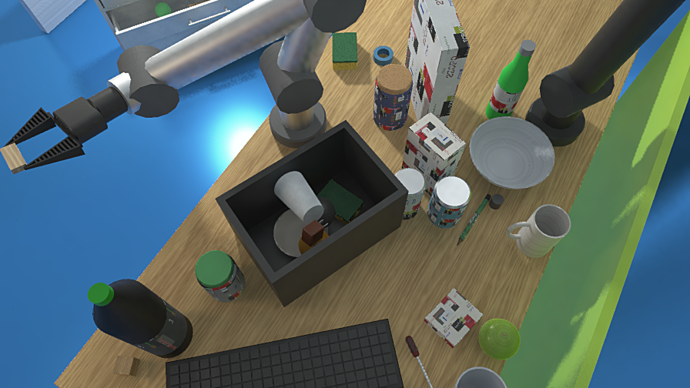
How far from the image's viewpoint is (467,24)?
1.332m

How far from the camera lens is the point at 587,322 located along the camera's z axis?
2.995 feet

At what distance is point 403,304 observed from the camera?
0.992 metres

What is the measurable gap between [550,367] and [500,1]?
0.965 metres

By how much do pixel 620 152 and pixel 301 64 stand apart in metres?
0.934

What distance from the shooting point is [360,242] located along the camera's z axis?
3.197 ft

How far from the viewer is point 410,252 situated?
40.97 inches

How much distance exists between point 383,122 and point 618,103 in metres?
1.078

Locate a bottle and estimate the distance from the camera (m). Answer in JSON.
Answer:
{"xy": [511, 83], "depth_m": 1.060}

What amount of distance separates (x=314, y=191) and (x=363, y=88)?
31.4cm

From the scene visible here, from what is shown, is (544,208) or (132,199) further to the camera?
(132,199)

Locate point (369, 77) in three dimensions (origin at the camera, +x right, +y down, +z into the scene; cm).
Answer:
(6.2, -29.7, 125.3)

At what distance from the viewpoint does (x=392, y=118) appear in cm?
113.0

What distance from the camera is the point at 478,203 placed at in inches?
42.94

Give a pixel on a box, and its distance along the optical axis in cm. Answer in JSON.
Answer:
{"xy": [432, 150], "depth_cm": 96.7}

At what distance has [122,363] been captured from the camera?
916 millimetres

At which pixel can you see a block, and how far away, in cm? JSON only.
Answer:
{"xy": [13, 158], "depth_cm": 90.3}

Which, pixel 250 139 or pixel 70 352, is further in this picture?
pixel 70 352

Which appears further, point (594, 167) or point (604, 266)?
point (594, 167)

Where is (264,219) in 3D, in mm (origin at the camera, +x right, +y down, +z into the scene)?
(-175, 55, 1071)
